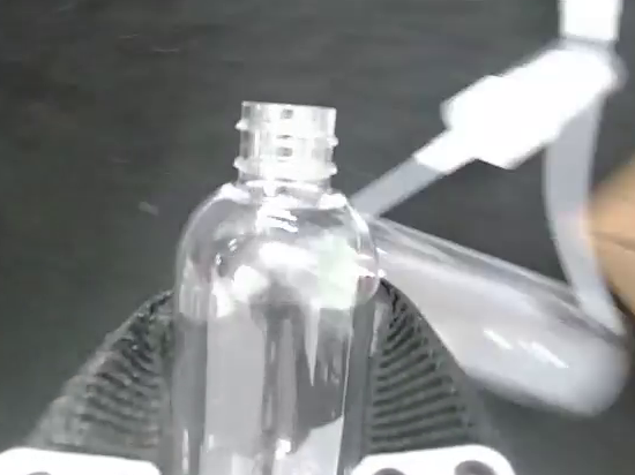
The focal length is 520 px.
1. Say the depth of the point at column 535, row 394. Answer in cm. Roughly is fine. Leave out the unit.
21
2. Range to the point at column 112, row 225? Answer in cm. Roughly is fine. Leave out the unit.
19
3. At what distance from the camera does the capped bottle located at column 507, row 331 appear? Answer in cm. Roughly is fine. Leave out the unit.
20
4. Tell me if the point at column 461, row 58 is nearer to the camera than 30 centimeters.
yes
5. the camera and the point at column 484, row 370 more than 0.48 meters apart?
no
